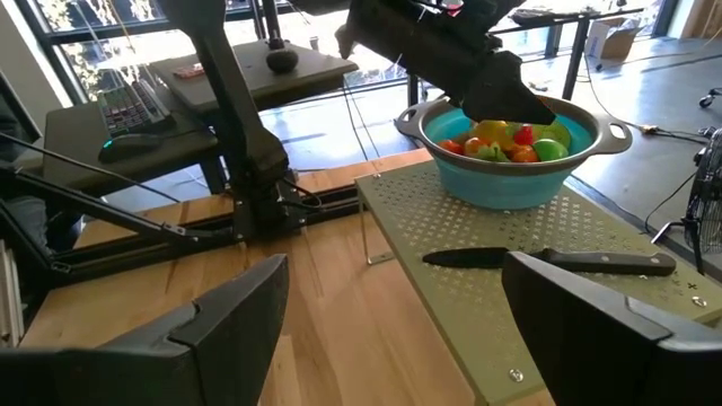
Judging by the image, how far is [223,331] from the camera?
0.217ft

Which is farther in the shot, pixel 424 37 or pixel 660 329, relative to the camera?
pixel 424 37

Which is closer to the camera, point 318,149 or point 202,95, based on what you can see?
point 202,95

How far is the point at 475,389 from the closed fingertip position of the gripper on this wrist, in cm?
19.6

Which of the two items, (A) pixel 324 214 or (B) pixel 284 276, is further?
(A) pixel 324 214

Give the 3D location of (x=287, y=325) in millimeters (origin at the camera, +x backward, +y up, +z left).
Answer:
(-488, -164, 108)

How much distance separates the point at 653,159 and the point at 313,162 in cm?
222.4

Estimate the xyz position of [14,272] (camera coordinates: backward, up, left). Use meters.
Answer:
(-0.517, -0.100, 0.507)

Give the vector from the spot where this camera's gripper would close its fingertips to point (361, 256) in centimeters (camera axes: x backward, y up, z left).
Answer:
(-47.8, -6.8, 2.1)

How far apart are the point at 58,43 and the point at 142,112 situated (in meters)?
2.780

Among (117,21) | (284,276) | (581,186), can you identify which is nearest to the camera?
(284,276)

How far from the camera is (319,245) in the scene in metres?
0.619

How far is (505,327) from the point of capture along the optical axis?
0.948 ft

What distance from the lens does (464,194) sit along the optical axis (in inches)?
16.02

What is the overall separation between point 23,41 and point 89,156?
2649 millimetres

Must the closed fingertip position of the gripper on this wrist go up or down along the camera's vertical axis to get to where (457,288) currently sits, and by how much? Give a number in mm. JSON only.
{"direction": "down", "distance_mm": 58}

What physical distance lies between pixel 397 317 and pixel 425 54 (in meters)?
0.326

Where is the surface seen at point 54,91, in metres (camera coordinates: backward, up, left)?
(-2.702, 0.827, 2.347)

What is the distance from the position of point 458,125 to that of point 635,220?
73.11 inches

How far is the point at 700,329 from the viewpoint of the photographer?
6.2 centimetres

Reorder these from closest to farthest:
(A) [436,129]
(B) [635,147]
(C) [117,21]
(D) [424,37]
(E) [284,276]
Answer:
1. (E) [284,276]
2. (D) [424,37]
3. (A) [436,129]
4. (B) [635,147]
5. (C) [117,21]

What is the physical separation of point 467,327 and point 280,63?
2.939 ft

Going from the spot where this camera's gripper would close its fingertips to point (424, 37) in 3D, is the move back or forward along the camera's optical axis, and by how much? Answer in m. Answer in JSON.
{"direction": "forward", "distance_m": 0.211}

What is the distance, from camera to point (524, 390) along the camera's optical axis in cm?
24.8

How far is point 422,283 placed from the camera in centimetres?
33.3

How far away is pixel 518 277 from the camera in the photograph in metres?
0.098

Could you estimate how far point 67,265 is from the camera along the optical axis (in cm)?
58.6
